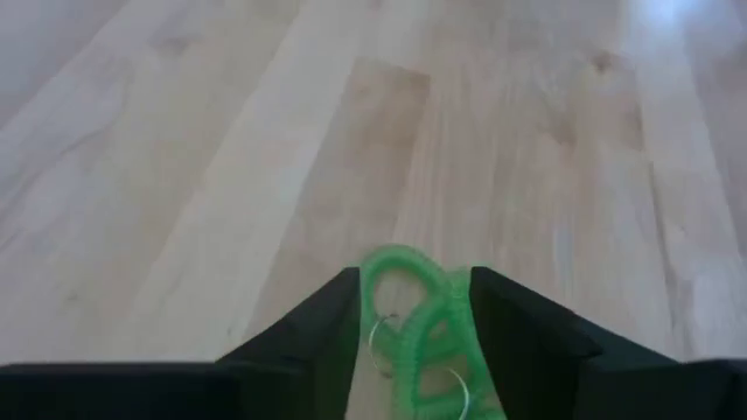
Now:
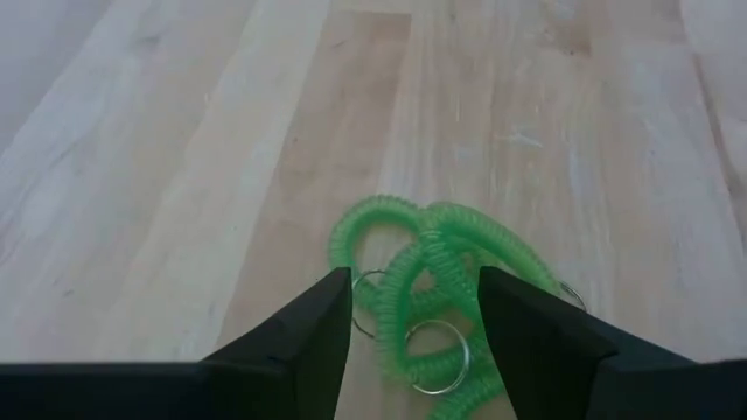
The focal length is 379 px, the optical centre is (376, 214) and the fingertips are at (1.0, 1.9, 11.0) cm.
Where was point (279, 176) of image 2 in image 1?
[301, 210]
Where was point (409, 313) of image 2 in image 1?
[422, 358]
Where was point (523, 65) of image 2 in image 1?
[523, 146]
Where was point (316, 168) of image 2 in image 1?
[337, 208]
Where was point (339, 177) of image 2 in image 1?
[357, 220]
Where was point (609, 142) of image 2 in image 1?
[584, 226]
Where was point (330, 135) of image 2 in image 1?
[352, 179]
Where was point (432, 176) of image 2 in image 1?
[441, 233]
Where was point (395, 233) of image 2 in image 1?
[407, 280]
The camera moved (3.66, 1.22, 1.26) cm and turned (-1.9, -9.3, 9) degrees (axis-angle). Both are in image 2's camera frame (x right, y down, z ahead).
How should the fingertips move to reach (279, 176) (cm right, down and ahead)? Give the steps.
Match in image 1: (301, 210)
Lens distortion: small
Without the rotation = (301, 210) rotated by (1.9, 9.3, -9) degrees = (363, 204)
Parallax in x = 363 - 279 = 84 px
Pixels from centre = 363 - 376 = -13 px
Depth = (focal length × move right - pixels from centre × move ahead) / parallax = (379 × 3.66 - (-13) × 1.26) / 84 = (1387.14 - (-16.38)) / 84 = 1403.52 / 84 = 16.7 cm
Right of the camera = (x - centre x) × depth / focal length = (279 - 376) × 16.7 / 379 = -4.3 cm
Down from the camera = (y - centre y) × depth / focal length = (176 - 214) × 16.7 / 379 = -1.7 cm
Offset = (right, down, depth) - fingertips = (-4.3, -1.7, 16.7) - (1.0, 1.9, 11.0) = (-5.3, -3.6, 5.7) cm
Between the fingers? no
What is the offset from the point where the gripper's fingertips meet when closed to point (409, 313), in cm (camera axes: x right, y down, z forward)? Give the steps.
Match in image 1: (422, 358)
Lens distortion: small
Without the rotation = (422, 358) rotated by (1.9, 9.3, -9) degrees = (507, 335)
Parallax in x = 507 - 409 = 98 px
Pixels from centre = 507 - 376 = 131 px
Depth = (focal length × move right - pixels from centre × move ahead) / parallax = (379 × 3.66 - 131 × 1.26) / 98 = (1387.14 - 165.06) / 98 = 1222.08 / 98 = 12.5 cm
Right of the camera = (x - centre x) × depth / focal length = (409 - 376) × 12.5 / 379 = 1.1 cm
Down from the camera = (y - centre y) × depth / focal length = (313 - 214) × 12.5 / 379 = 3.3 cm
Offset = (right, down, depth) - fingertips = (1.1, 3.3, 12.5) - (1.0, 1.9, 11.0) = (0.1, 1.4, 1.5) cm
Between the fingers? maybe
